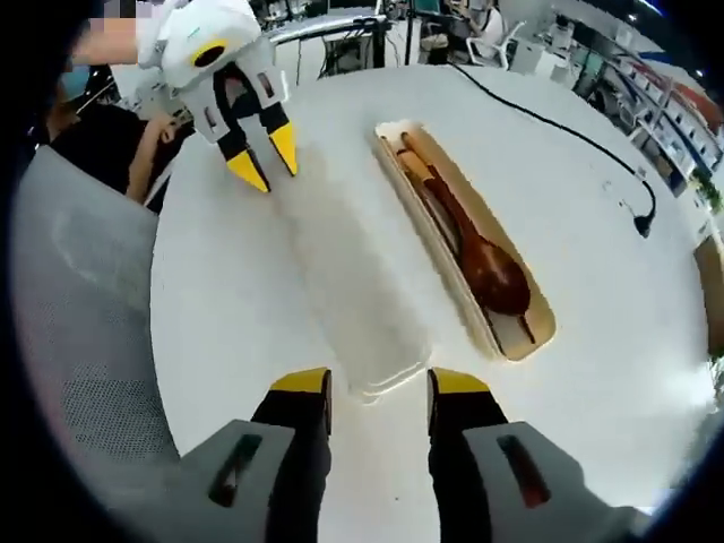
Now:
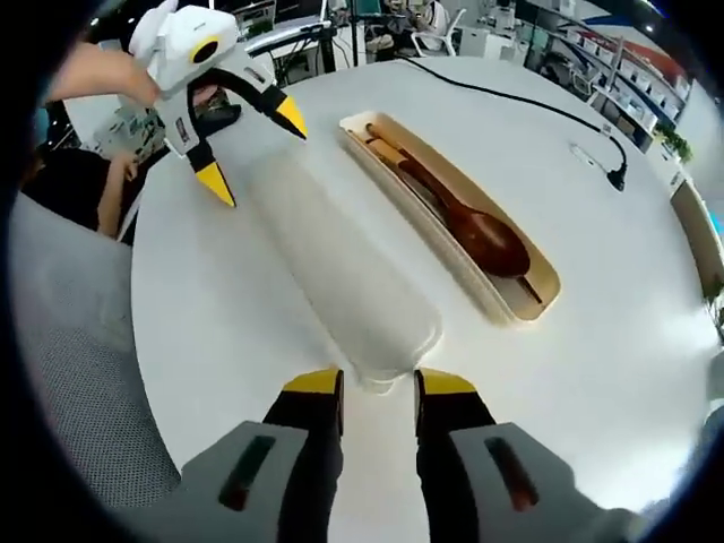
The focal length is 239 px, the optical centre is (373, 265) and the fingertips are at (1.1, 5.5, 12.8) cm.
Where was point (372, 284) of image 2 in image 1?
[374, 297]
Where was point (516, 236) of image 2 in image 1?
[522, 274]
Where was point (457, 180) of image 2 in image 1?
[477, 208]
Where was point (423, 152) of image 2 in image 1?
[451, 173]
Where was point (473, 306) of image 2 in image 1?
[466, 334]
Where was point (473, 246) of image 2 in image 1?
[476, 277]
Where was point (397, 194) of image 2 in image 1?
[416, 212]
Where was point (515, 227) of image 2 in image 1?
[523, 265]
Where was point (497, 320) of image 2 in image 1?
[486, 353]
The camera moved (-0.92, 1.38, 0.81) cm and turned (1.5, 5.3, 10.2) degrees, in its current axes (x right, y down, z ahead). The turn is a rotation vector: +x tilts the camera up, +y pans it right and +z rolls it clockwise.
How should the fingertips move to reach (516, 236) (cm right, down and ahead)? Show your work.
Match in image 1: (522, 274)
Lens distortion: large, but it has little effect on this depth
With the camera's turn undone = (522, 274) rotated by (-1.5, -5.3, -10.2) degrees = (493, 256)
Disparity in x = 493 - 516 = -23 px
Pixels from centre = 493 - 373 = 120 px
Depth = (focal length · move right - pixels from centre · move ahead) / disparity = (239 · (-0.92) - 120 · 0.81) / (-23) = (-219.88 - 97.2) / (-23) = -317.08 / (-23) = 13.8 cm
Right of the camera ≈ 9.5 cm
Down from the camera ≈ -1.9 cm
Offset = (right, down, depth) - fingertips = (9.5, -1.9, 13.8) - (1.1, 5.5, 12.8) = (8.4, -7.4, 1.0) cm
Between the fingers? no
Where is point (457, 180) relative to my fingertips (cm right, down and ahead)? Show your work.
Match in image 1: (477, 208)
Lens distortion: too large to triangulate
Estimated depth ≈ 17.4 cm
Right of the camera ≈ 6.7 cm
Down from the camera ≈ -6.8 cm
Offset = (right, down, depth) - fingertips = (6.7, -6.8, 17.4) - (1.1, 5.5, 12.8) = (5.6, -12.3, 4.6) cm
Between the fingers? no
